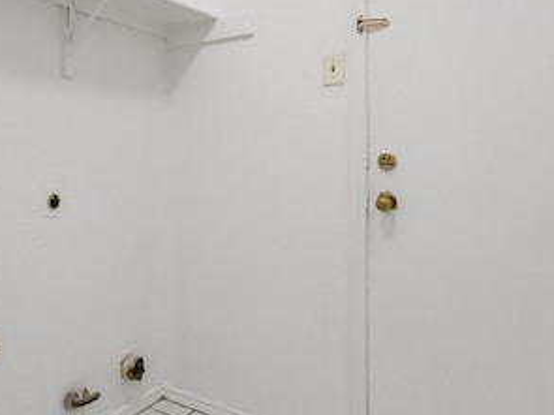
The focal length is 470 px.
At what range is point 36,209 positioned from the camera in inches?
59.6

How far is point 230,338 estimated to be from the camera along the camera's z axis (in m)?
2.09

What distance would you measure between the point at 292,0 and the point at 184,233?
1104 mm

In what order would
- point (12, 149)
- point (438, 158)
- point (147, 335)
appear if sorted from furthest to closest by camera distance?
point (147, 335)
point (438, 158)
point (12, 149)

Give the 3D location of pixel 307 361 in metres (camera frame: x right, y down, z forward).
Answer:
(0.08, 0.58, 1.95)

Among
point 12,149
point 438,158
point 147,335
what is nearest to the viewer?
point 12,149

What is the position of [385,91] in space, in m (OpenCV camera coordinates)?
(0.35, -0.42, 1.72)

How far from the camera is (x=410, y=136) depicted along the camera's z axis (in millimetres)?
1715

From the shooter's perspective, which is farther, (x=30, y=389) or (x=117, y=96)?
(x=117, y=96)

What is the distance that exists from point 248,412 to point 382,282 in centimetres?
81

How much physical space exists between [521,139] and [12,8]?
165 cm

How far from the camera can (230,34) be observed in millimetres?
1930

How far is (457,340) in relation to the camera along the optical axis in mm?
1729

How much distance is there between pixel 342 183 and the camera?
5.96ft

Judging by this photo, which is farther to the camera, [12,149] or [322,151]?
[322,151]

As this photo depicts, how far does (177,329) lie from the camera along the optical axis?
7.23 ft

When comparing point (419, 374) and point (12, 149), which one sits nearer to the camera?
point (12, 149)

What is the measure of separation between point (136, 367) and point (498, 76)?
67.1 inches

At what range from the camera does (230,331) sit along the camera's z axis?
2.08m

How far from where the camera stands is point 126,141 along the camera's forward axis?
191 cm

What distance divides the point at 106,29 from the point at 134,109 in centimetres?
37

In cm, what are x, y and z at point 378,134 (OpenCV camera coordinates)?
(33, -27, 175)

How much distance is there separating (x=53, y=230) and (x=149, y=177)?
572 mm
